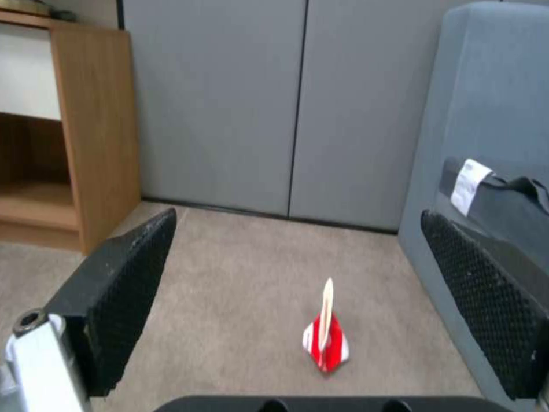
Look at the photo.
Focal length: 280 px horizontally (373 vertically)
Input: Could you estimate how far the point at [391, 299] is from the camera? Answer in a sentence.
Output: The camera is 71.7cm from the point at [391, 299].
Input: What's the distance from my viewpoint to the point at [483, 179]? Tell me briefly.
Output: Approximately 55.7cm.
Input: Say whether the point at [205, 372] is located less than 30cm from the camera that shot this. True or false?
Output: false
Input: What's the depth of the point at [349, 111] in this frame? Tell me briefly.
Output: Roughly 89.0cm from the viewpoint.
Input: the depth at the point at [203, 166]? Answer in a sentence.
Output: It's roughly 98.4cm from the lens.
Input: Looking at this photo, what's the depth of the point at [98, 154]? Tell me briefly.
Output: Roughly 75.8cm from the viewpoint.
